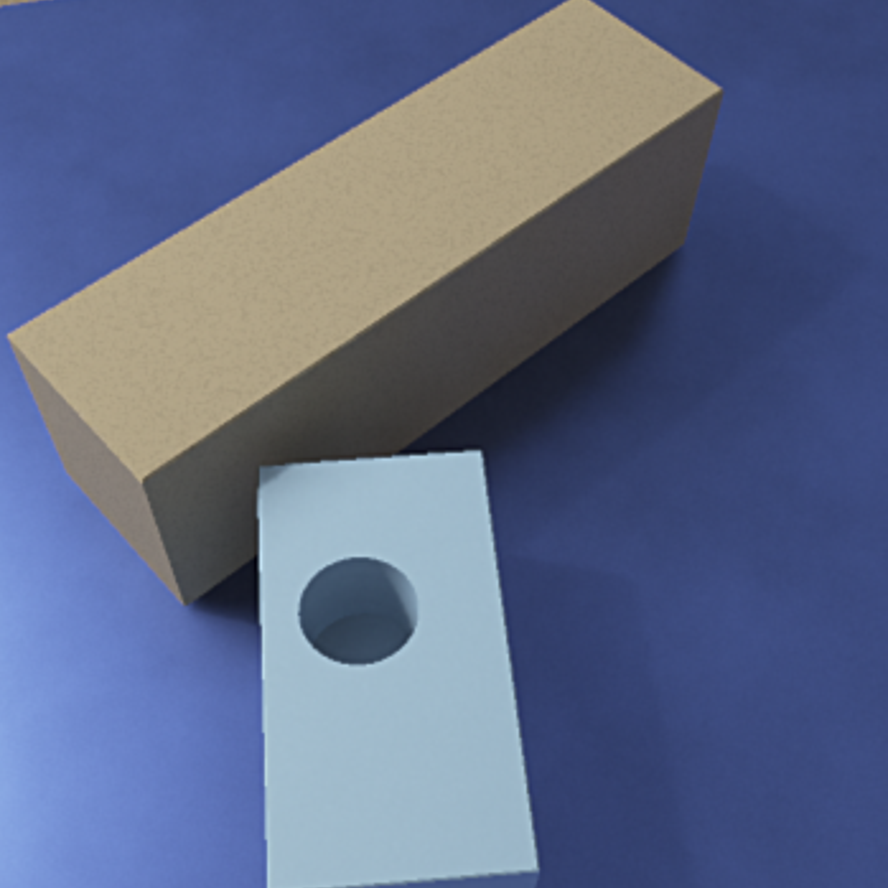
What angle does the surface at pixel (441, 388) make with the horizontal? 90 degrees
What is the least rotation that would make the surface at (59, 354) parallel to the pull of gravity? 90 degrees
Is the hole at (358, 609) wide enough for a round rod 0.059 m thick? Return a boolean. false
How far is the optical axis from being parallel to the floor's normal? 34 degrees
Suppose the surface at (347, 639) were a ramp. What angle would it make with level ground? 0 degrees
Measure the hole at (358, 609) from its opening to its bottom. 0.032 m
